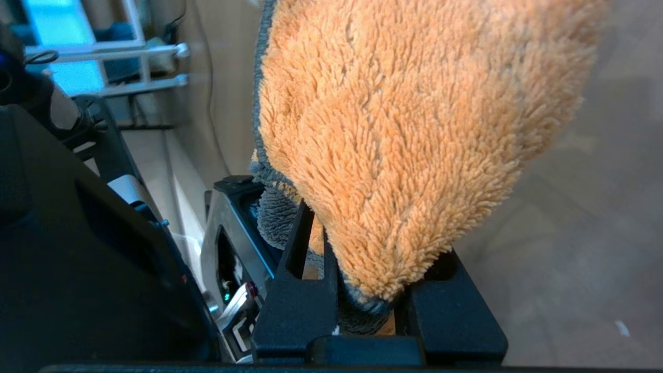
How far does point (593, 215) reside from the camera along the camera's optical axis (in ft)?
1.05

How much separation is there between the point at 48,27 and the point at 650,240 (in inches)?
68.11

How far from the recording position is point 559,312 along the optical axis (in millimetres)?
374

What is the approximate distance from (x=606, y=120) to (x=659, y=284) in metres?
0.15

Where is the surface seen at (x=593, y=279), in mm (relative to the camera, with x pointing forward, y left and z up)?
(335, -268, -93)

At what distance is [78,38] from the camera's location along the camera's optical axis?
1.19 meters

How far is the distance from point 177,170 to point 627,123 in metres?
1.93

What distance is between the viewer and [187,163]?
1.62m

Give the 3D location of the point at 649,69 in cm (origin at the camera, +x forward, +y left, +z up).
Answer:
(25.9, -25.1, 9.4)

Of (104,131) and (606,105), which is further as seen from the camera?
(104,131)

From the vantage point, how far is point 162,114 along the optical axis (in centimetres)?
181.1

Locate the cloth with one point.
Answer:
[404, 129]

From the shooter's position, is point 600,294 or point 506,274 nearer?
point 600,294

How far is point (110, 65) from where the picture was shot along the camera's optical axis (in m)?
1.16

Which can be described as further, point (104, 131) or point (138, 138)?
point (138, 138)

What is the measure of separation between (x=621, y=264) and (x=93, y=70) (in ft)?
4.79

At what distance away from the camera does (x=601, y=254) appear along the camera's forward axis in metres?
0.32

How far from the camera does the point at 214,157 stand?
1.22m
